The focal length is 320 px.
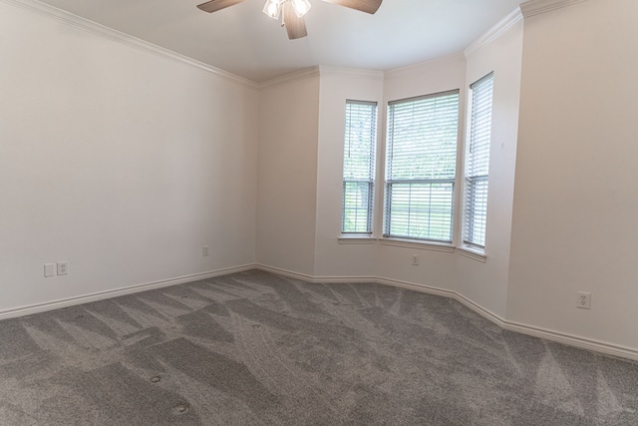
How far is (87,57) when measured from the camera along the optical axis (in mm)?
3043

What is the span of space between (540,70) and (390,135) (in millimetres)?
1741

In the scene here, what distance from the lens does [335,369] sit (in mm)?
2072

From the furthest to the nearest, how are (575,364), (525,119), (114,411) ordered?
(525,119), (575,364), (114,411)

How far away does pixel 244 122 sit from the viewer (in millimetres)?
4543

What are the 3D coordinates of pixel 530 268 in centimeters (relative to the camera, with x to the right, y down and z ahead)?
(180, 48, 269)

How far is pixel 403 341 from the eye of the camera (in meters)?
2.52

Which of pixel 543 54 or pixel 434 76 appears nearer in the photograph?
pixel 543 54

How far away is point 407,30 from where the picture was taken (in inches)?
119

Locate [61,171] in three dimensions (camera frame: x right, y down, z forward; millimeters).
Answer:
(-2387, -388, 2930)

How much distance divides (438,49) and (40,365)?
435 cm

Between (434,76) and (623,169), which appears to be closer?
(623,169)

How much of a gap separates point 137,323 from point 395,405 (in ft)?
7.20

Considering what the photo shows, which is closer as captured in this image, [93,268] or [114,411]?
[114,411]

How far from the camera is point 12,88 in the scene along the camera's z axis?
2.64 metres

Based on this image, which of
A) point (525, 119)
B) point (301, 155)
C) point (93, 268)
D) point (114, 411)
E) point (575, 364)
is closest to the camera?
point (114, 411)

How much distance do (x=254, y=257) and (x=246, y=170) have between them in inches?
52.2

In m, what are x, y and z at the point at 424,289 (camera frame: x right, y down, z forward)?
(1.27, 0.93, 3.83)

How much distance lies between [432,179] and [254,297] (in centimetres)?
248

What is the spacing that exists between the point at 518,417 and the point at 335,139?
3258 mm

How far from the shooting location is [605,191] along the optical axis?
2.38m

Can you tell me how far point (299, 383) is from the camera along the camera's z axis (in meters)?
1.91

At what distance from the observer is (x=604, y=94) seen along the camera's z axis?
93.0 inches
